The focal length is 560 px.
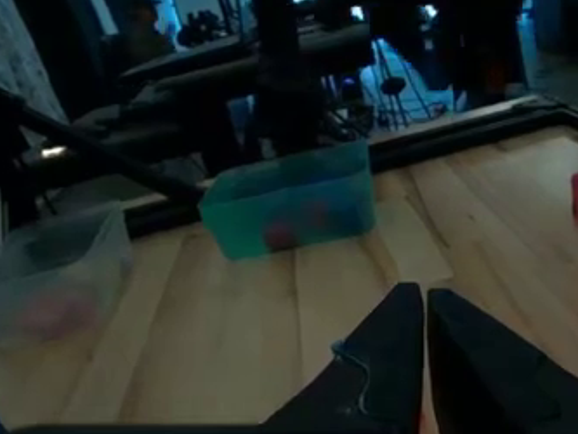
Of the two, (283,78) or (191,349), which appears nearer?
(191,349)

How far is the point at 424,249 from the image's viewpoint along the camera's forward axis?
1.716 feet

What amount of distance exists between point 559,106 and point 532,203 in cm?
28.5

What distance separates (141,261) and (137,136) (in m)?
0.466

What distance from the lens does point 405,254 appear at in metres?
0.526

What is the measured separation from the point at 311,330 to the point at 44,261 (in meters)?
0.401

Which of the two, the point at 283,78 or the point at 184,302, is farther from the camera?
the point at 283,78

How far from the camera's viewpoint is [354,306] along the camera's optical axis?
469mm

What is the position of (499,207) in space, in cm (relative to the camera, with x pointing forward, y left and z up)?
(55.9, -21.6, 1.0)

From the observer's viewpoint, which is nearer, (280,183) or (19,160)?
(280,183)

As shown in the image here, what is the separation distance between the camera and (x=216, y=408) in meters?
0.403

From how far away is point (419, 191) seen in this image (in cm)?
65.8

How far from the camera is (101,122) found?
48.90 inches

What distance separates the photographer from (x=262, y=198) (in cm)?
58.4

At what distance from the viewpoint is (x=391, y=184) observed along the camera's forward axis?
0.701m

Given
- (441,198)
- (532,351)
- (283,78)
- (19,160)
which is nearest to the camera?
(532,351)

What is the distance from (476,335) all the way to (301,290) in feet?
1.463

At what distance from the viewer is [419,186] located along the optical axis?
0.669 meters

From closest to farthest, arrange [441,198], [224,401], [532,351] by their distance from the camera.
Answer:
[532,351]
[224,401]
[441,198]

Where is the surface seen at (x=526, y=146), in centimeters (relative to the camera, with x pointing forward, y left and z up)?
(69.4, -30.7, 9.1)

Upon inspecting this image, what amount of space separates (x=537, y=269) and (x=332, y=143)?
1.283ft

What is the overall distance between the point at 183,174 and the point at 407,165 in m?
0.505

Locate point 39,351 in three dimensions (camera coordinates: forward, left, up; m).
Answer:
(0.563, 0.228, -0.125)
